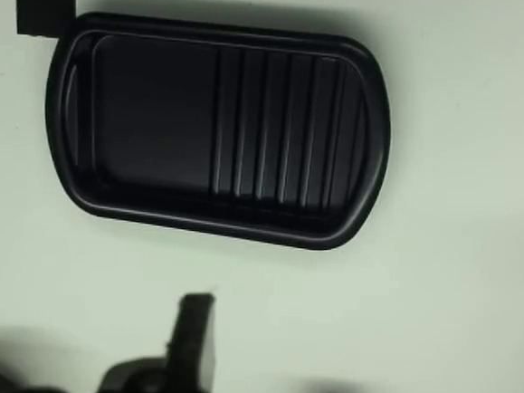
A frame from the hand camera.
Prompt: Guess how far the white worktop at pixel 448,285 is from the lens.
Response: 50.2 cm

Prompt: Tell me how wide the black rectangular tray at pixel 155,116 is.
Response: 15.2 cm

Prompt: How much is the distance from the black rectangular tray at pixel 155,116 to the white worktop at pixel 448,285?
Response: 25.7 cm

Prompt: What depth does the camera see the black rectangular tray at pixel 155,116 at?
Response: 50.6 cm

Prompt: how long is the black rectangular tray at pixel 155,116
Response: 25.8 cm

